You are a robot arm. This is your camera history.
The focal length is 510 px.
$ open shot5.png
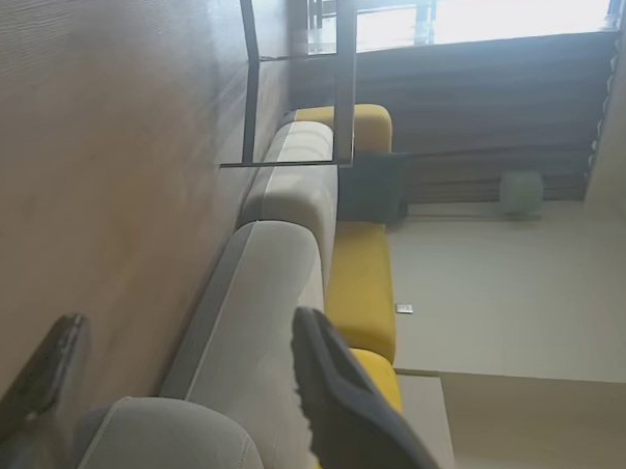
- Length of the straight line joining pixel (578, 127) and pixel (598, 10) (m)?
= 0.71
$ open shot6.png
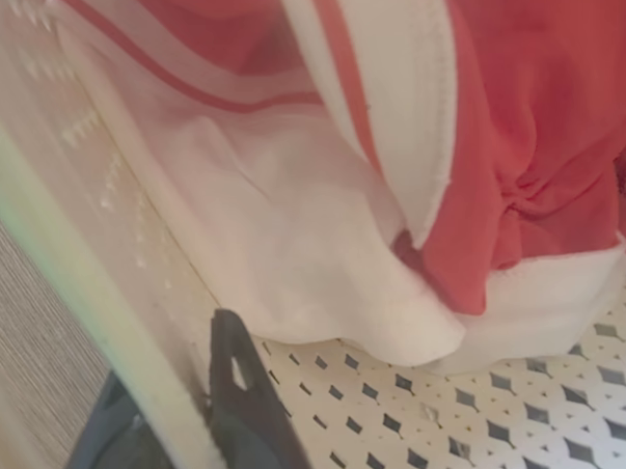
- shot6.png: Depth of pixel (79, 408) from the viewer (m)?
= 0.40
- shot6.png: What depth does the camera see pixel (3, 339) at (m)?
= 0.36
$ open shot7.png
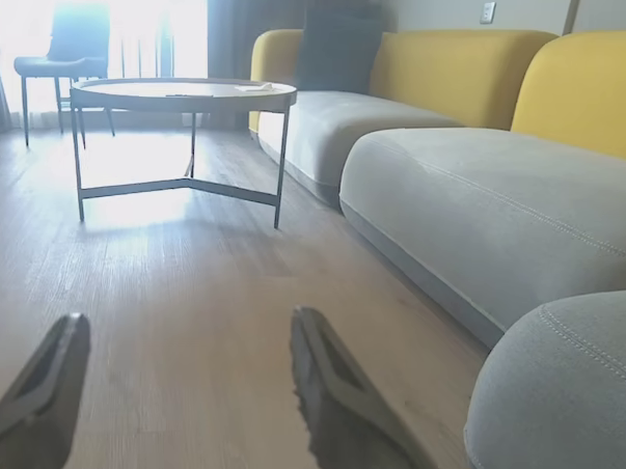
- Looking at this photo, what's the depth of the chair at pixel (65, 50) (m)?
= 2.55
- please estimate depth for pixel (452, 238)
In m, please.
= 1.18
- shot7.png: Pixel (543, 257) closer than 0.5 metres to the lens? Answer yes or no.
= no
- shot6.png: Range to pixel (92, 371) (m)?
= 0.38
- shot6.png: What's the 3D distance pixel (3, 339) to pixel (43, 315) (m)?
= 0.04
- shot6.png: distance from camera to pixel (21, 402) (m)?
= 0.38
